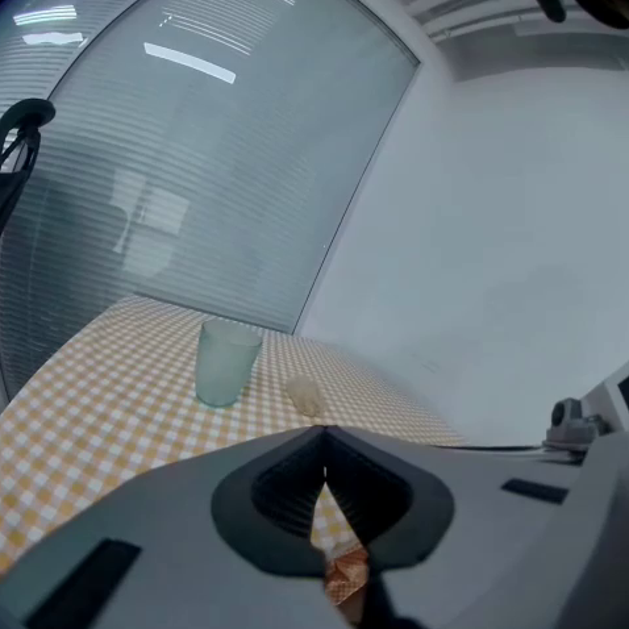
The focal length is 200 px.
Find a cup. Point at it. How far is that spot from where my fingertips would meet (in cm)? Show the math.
Where the fingertips would meet: pixel (330, 421), depth ≈ 11.0 cm
Cup: pixel (223, 363), depth ≈ 21.1 cm
Ahead = object depth - fingertip depth = 21.1 - 11.0 = 10.1 cm
Right of the fingertips ≈ -11.4 cm
Down from the fingertips ≈ -1.6 cm
Total distance = sqrt(ahead^2 + right^2 + down^2) = sqrt(10.1^2 + (-11.4)^2 + (-1.6)^2) = 15.3 cm
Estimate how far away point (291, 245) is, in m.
0.627
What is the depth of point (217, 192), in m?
0.459
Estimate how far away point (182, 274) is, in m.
0.500
